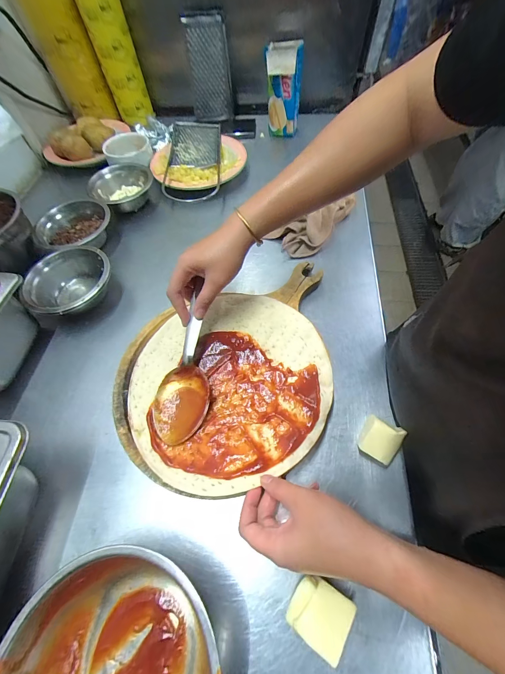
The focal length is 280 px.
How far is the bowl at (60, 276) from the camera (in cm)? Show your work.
Endpoints: (23, 280), (109, 280)
True size ≈ 13.7 cm
Size in pixels = 109 - 23 = 86 px
Distance = focal length · true size / size in pixels = 280 · 13.7 / 86 = 44.6 cm
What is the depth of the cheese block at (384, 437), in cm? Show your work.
Endpoints: (361, 430), (400, 449)
True size ≈ 5.0 cm
Size in pixels = √((400 - 361)² + (449 - 430)²) = 43 px
Distance = focal length · true size / size in pixels = 280 · 5.0 / 43 = 32.6 cm
